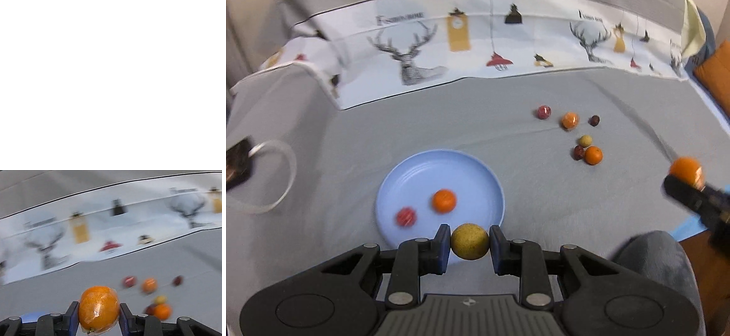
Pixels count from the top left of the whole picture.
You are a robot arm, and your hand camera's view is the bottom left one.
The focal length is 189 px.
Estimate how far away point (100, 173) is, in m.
0.67
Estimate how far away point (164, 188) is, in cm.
67.6
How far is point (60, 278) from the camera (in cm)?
62.4
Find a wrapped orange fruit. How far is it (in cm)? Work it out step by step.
Position in the image: (98, 308)
Edge pixels: (78, 310), (119, 310)
Size in pixels = 119 - 78 = 41 px
Physical size ≈ 2.8 cm
Depth = focal length · physical size / size in pixels = 189 · 2.8 / 41 = 12.9 cm
